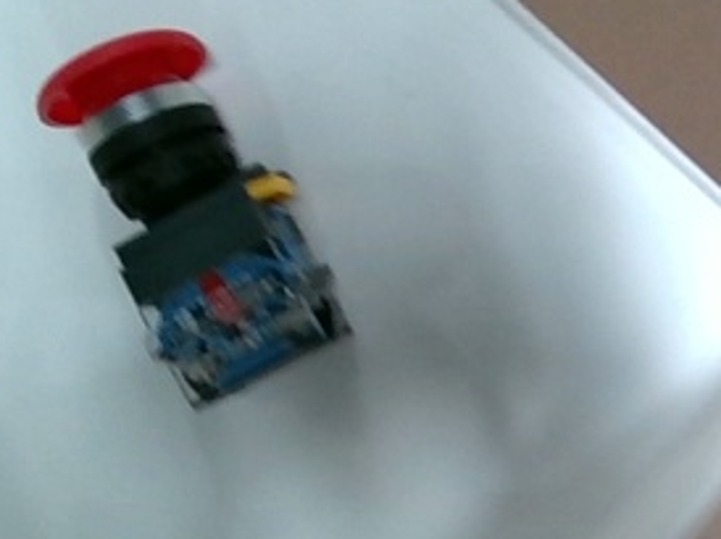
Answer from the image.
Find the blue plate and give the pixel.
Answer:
not in frame
